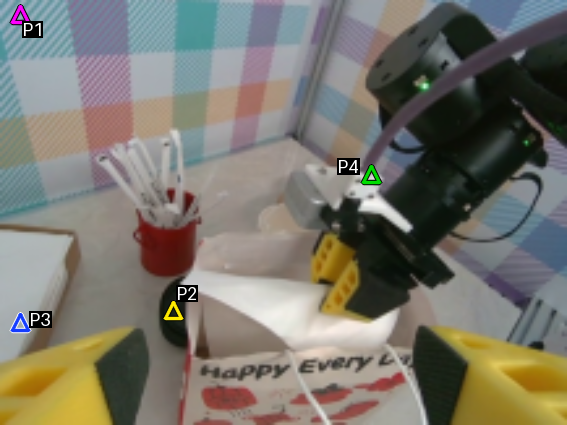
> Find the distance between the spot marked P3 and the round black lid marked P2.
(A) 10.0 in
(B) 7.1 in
(B)
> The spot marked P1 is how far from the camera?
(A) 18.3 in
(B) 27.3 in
(A)
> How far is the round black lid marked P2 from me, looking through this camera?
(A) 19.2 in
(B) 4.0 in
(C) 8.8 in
(A)
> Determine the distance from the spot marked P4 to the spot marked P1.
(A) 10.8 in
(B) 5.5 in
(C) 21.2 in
(C)
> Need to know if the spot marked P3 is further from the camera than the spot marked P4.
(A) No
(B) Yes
(B)
